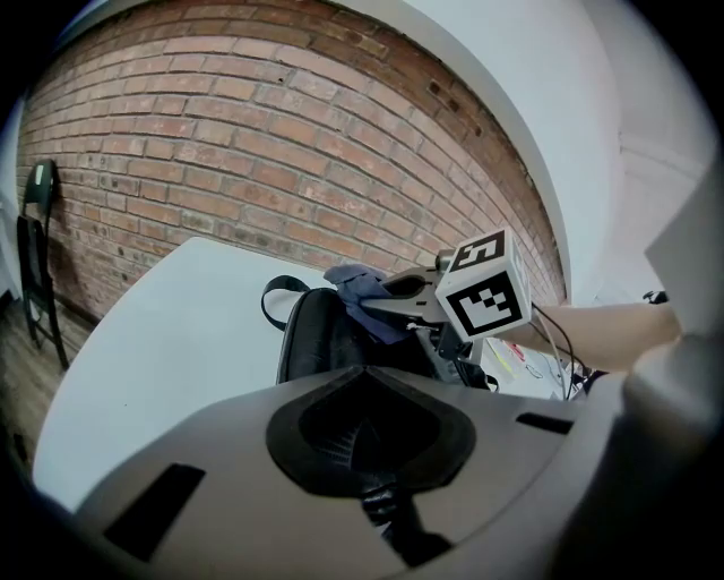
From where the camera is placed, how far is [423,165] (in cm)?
40.9

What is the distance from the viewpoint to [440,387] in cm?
7.3

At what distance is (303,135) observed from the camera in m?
0.310

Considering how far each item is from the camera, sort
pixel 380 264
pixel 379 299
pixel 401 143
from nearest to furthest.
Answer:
1. pixel 379 299
2. pixel 401 143
3. pixel 380 264

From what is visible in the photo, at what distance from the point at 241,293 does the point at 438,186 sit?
59.4 cm

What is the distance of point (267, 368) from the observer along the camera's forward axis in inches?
8.69

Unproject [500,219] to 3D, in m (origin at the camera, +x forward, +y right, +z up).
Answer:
(0.570, 0.583, 0.281)

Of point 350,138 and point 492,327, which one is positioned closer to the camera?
point 492,327

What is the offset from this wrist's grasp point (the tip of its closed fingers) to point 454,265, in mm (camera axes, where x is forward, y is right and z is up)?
(38, 79, 73)

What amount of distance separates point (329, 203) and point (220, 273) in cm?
31.6

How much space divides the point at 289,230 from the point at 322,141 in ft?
0.802

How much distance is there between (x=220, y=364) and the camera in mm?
186

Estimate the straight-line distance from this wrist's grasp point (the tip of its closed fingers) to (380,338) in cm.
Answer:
12.0

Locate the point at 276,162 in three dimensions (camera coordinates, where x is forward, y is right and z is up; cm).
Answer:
(33.0, -20.4, 29.6)

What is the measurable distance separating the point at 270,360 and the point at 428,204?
56.4 centimetres

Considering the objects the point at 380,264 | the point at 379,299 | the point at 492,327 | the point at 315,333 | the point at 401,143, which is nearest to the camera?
the point at 492,327

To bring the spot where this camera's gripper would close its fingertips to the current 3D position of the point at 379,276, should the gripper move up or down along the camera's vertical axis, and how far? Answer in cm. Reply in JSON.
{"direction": "up", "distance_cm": 6.8}

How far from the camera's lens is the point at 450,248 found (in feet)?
1.950

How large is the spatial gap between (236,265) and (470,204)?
2.424 feet

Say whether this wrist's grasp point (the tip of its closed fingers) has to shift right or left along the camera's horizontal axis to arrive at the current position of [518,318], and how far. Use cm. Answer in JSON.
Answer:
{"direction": "right", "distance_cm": 12.2}

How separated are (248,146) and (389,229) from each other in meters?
0.439

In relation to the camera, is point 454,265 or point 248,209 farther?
point 248,209

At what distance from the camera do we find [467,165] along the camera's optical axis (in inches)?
16.75

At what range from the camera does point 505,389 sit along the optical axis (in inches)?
15.67

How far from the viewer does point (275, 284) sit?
28.9 centimetres

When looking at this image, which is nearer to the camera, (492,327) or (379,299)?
(492,327)

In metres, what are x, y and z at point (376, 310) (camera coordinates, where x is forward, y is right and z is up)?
(0.215, 0.019, -0.032)
